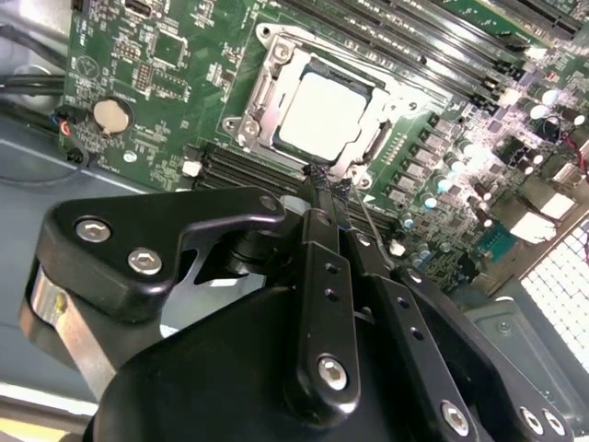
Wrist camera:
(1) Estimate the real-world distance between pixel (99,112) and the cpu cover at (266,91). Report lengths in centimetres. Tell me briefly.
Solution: Looks like 9.9 centimeters.
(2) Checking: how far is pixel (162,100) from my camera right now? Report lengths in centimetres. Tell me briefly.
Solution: About 21.4 centimeters.
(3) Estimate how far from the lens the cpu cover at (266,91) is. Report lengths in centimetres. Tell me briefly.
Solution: Around 20.4 centimeters.
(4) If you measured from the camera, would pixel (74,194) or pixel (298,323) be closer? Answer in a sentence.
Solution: It's pixel (298,323).
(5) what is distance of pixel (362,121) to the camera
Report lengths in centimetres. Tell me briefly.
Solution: Close to 21.2 centimeters.
